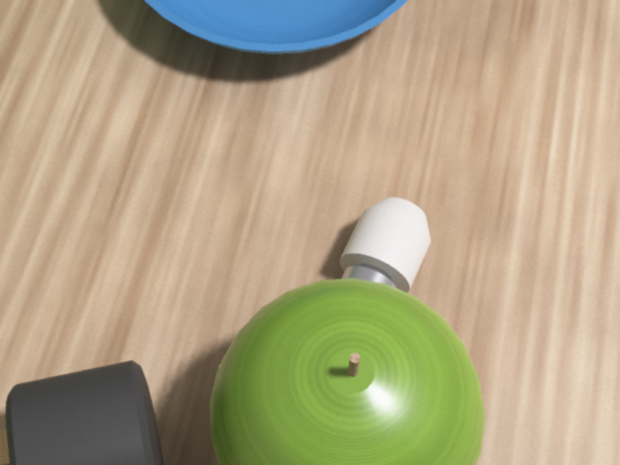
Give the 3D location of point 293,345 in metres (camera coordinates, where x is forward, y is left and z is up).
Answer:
(0.268, 0.004, -0.028)

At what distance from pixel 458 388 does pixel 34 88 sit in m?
0.198

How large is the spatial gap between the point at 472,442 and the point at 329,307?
50mm

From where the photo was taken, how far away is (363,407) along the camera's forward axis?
259mm

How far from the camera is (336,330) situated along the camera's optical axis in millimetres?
268

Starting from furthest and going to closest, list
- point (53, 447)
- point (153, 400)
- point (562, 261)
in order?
point (562, 261) → point (153, 400) → point (53, 447)

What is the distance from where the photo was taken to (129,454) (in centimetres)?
27.8

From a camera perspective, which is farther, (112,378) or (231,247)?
(231,247)

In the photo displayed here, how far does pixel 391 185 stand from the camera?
365 mm

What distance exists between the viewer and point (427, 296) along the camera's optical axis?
13.64 inches

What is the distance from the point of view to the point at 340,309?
27.3 centimetres

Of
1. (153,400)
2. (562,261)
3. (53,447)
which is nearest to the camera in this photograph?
(53,447)

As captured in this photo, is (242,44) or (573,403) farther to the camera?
(242,44)

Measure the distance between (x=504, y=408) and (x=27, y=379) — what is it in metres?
0.148

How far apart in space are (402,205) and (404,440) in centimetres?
9.8

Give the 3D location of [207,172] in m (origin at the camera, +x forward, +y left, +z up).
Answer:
(0.367, 0.035, 0.021)

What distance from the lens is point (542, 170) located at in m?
0.369

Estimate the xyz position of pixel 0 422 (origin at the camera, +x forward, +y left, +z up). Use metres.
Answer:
(0.325, 0.095, -0.058)

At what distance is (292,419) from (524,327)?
111 mm

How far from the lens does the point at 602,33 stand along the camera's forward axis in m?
0.396

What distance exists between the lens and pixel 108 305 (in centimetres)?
34.4

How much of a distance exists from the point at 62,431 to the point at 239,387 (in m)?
0.050
